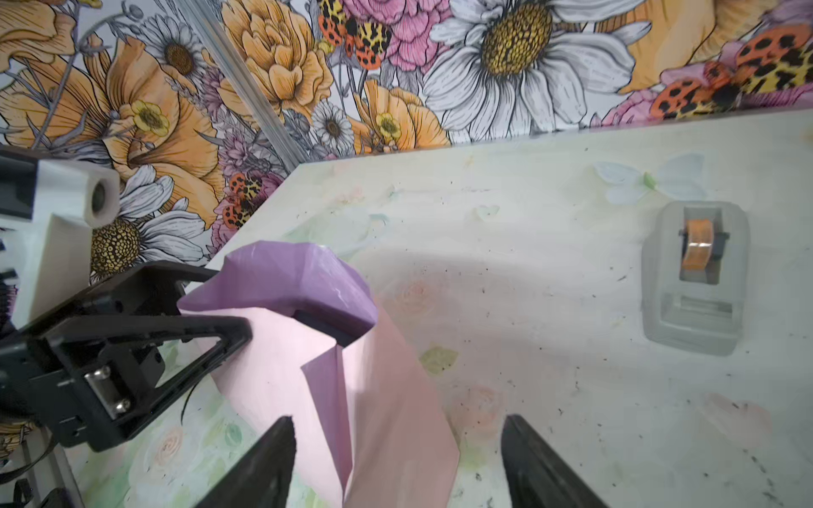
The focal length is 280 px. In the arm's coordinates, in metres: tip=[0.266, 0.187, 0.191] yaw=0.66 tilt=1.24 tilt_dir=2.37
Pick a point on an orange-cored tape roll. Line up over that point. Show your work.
Orange-cored tape roll: at (698, 226)
Where the gripper would land: (484, 498)
Gap right in the picture ≈ 0.211 m
Gap up in the picture ≈ 0.150 m
Picture right, in the arm's axes = (cos(yaw), sin(yaw)) = (cos(0.66), sin(0.66)) = (0.790, 0.613)
Picture up, in the arm's axes = (-sin(yaw), cos(yaw)) = (-0.613, 0.790)
Move = gap right · picture right + gap up · picture up = 0.211 · (0.790, 0.613) + 0.150 · (-0.613, 0.790) = (0.075, 0.248) m
New position = tip + move = (0.266, 0.187) + (0.075, 0.248) = (0.341, 0.435) m
Distance to move = √(0.075² + 0.248²) = 0.259 m
Already lined up (within 0.02 m)? 0.259 ≥ 0.02, so no
